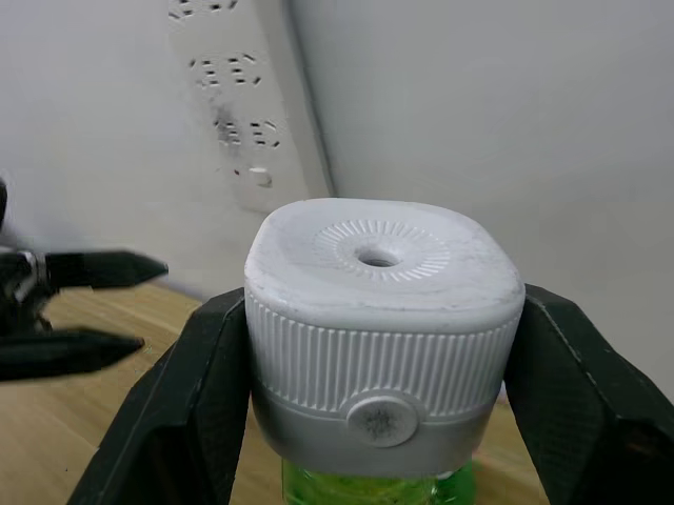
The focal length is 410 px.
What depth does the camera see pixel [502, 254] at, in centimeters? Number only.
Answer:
9.0
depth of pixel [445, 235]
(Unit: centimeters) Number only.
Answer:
10.0
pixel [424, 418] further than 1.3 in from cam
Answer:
yes
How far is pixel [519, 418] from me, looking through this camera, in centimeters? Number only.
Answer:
8.2
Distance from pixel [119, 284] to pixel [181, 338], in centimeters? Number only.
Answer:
21.1
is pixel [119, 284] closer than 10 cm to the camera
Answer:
no
